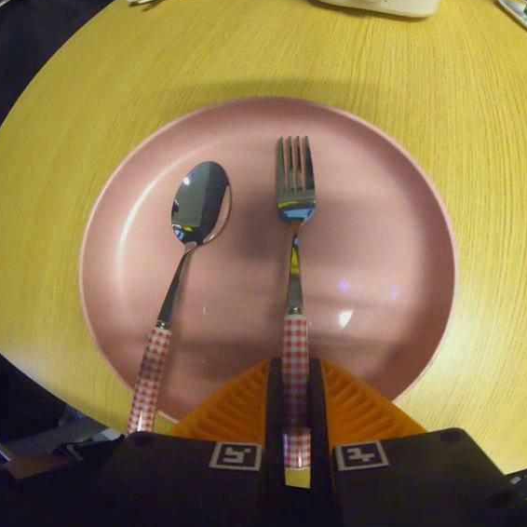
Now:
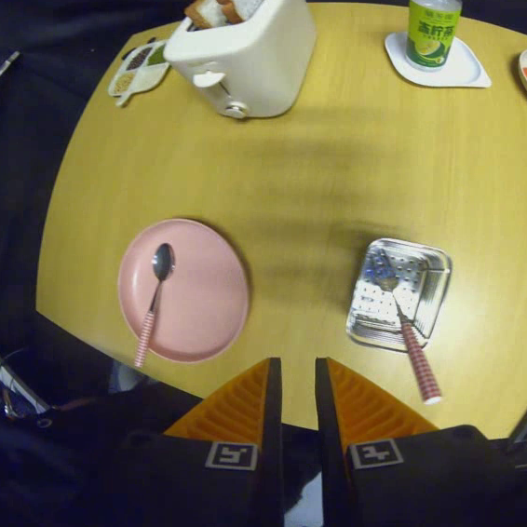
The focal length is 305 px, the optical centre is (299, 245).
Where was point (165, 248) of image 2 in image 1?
[207, 171]
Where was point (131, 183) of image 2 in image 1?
[141, 81]
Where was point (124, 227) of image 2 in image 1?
[110, 148]
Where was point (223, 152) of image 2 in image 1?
[331, 40]
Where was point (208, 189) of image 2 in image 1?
[307, 81]
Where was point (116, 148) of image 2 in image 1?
[124, 47]
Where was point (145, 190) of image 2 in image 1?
[168, 86]
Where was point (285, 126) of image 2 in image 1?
[424, 31]
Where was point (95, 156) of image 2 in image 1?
[85, 63]
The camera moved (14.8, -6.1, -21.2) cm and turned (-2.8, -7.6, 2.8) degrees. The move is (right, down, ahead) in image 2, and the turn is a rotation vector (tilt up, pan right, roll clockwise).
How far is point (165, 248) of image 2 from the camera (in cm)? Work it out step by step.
Match in image 1: (207, 171)
Lens distortion: too large to triangulate
Estimated depth ≈ 38.7 cm
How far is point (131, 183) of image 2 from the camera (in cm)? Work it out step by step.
Match in image 1: (141, 81)
Lens distortion: too large to triangulate
Estimated depth ≈ 43.2 cm
